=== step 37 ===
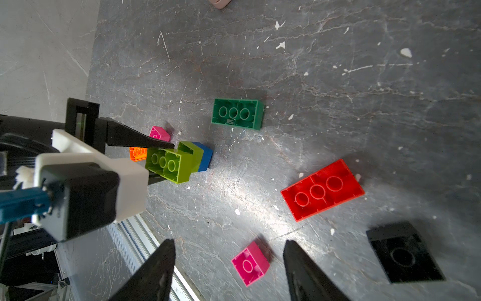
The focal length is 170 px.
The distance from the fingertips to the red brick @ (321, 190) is 11.1 cm.
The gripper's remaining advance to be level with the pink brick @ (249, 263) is 6.6 cm.
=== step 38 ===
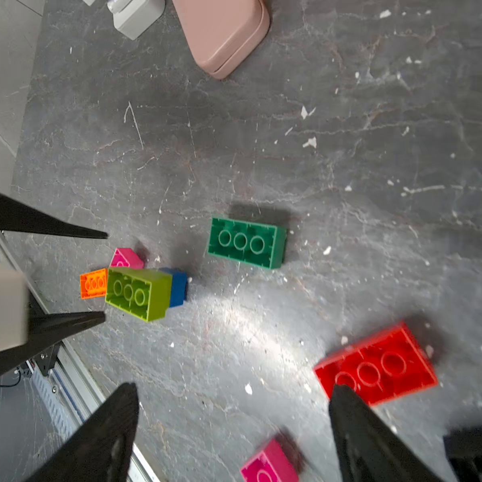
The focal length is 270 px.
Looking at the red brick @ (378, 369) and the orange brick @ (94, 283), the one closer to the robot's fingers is the red brick.
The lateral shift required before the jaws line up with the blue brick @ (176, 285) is 6.4 cm to the left.
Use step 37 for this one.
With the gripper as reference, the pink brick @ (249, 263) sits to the right.
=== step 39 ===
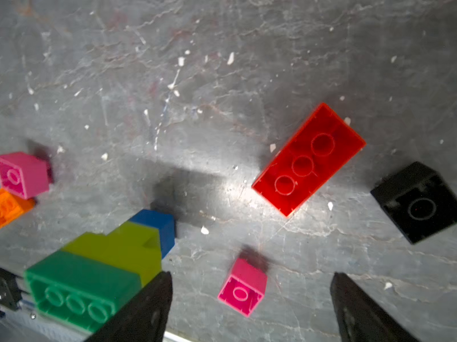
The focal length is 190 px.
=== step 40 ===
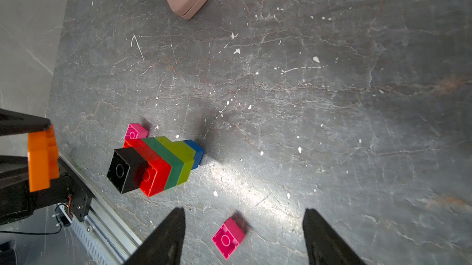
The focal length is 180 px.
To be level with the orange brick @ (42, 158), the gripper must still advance 4.7 cm.
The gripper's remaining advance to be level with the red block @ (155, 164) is 9.7 cm.
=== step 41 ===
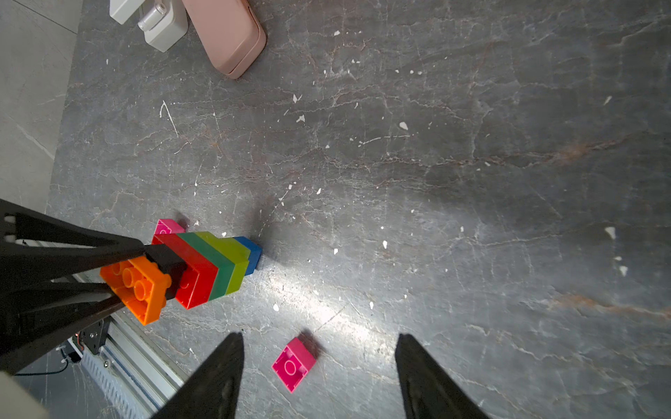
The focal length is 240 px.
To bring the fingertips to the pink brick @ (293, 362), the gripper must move 3.1 cm to the left, 14.3 cm down and 8.3 cm forward.
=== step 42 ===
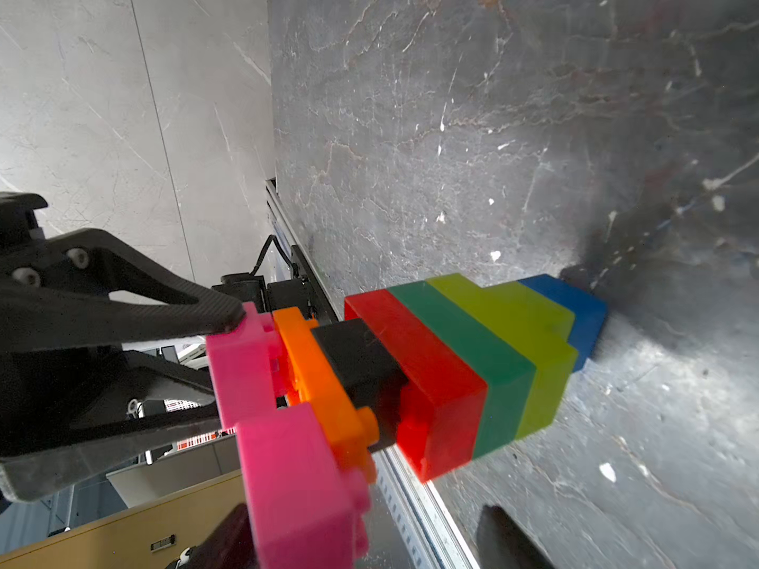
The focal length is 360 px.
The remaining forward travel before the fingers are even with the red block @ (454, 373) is 3.7 cm.
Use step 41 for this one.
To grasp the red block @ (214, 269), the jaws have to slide left.
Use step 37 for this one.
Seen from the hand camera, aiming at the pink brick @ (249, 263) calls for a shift down.
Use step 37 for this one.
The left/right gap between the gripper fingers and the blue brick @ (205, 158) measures 4.0 cm to the left.
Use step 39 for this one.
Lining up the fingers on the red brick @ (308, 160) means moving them 3.2 cm to the right and 4.1 cm up.
